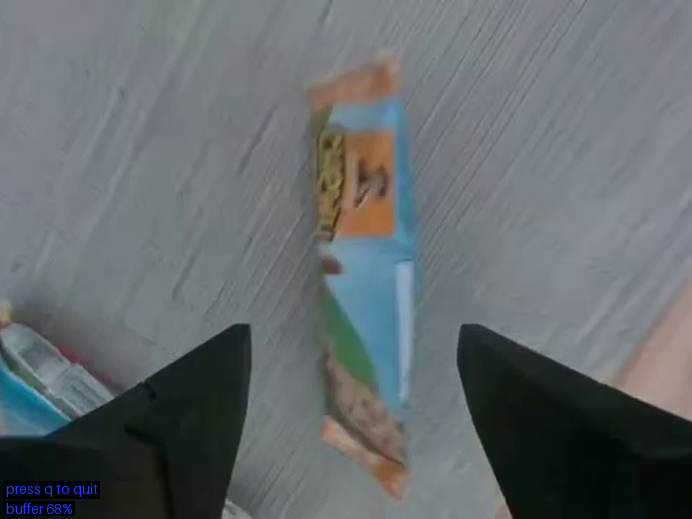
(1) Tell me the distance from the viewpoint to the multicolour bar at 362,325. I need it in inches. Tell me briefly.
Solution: Maybe 6.5 inches.
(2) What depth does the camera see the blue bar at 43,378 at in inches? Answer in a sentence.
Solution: I'd say 7.0 inches.
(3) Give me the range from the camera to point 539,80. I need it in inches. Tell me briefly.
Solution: Depth: 6.8 inches.
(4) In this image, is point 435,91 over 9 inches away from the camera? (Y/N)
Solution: N
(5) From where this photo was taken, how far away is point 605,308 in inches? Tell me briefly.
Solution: Approximately 7.4 inches.
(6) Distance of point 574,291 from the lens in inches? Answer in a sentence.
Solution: It's about 7.3 inches away.
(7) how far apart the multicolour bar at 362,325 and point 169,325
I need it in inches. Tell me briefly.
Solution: ~3.2 inches
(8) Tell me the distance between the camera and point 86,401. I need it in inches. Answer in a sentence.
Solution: I'd estimate 7.1 inches.
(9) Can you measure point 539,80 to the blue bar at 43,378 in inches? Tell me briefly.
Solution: ~8.7 inches
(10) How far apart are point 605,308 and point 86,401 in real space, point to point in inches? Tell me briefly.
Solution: About 8.2 inches.
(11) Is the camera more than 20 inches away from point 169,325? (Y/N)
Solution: N
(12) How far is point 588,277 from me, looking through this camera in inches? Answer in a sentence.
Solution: The depth is 7.3 inches.
